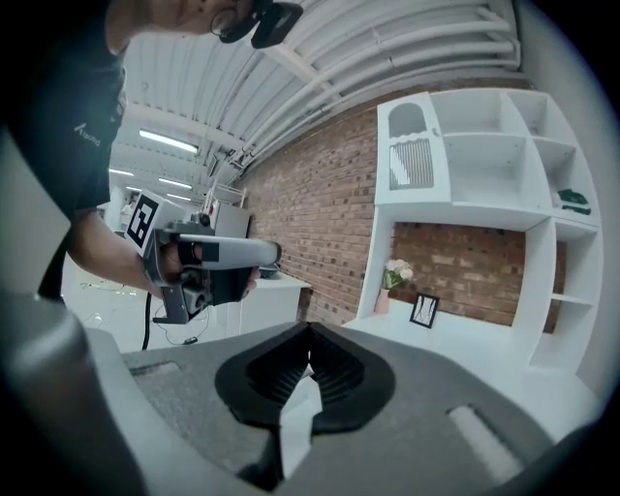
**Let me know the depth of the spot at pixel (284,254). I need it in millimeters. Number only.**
1607

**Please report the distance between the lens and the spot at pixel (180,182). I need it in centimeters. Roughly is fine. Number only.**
391

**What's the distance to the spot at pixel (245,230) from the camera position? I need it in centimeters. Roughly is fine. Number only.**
233

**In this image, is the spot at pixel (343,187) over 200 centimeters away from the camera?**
Nope.

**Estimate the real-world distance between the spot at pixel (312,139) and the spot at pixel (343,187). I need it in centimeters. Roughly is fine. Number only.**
97

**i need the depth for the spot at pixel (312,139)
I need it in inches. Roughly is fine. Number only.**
63

